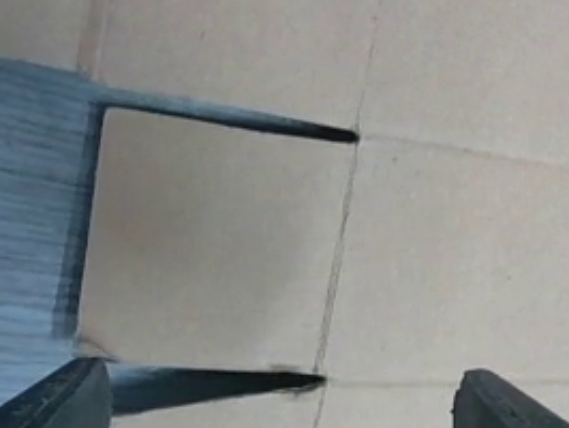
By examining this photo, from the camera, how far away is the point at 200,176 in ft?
0.606

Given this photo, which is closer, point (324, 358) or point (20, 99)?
point (20, 99)

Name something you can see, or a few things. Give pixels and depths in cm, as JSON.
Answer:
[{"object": "paper box", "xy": [563, 16], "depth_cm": 22.6}]

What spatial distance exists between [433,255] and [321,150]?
47mm

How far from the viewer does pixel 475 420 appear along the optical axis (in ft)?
0.422

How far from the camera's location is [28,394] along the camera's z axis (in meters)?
0.122

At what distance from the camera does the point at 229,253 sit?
192 mm

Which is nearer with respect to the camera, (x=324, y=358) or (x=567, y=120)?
(x=324, y=358)

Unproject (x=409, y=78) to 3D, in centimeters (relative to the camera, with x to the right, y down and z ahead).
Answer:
(3.0, -3.3, 20.6)

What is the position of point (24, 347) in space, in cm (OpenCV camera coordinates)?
(-5.5, 2.9, 17.7)

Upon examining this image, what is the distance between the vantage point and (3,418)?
0.365 ft

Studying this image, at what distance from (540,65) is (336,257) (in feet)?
0.253

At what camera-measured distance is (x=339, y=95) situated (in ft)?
0.647

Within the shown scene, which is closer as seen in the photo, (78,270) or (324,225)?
(78,270)

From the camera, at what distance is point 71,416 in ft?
0.403

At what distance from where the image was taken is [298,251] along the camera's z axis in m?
0.201

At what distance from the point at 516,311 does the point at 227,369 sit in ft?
0.303
